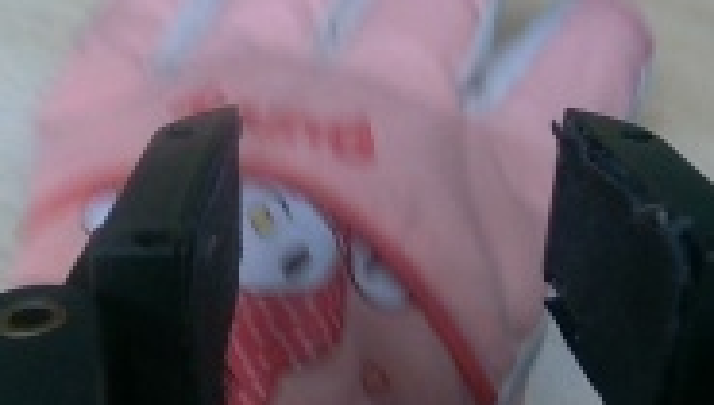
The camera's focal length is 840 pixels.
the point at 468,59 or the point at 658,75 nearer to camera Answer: Looks like the point at 468,59.
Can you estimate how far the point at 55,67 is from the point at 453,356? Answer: I get 117 mm.
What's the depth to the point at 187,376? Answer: It's 75 mm away.
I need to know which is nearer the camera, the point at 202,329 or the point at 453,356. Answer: The point at 202,329 is nearer the lens.
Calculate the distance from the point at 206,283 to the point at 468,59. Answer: About 110 mm.
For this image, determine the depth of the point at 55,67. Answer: About 179 mm from the camera.
